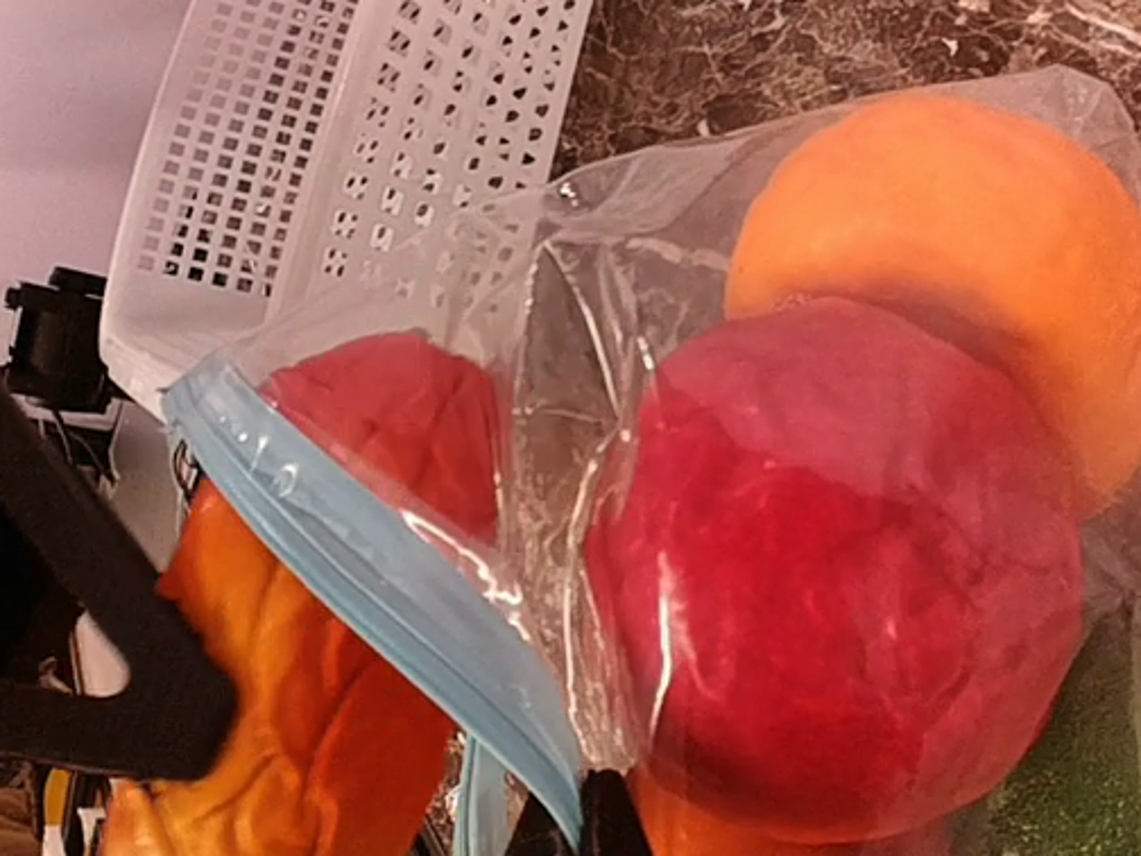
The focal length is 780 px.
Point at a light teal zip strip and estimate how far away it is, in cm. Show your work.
Pixel: (342, 542)
Edges: (357, 632), (436, 550)
Apparent size = sqrt((436 - 357)**2 + (632 - 550)**2) = 114 px
Actual size ~ 1.4 cm
Depth = focal length * actual size / apparent size = 780 * 1.4 / 114 = 9.6 cm
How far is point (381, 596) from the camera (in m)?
0.09
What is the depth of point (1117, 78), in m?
0.14
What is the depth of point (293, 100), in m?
0.39
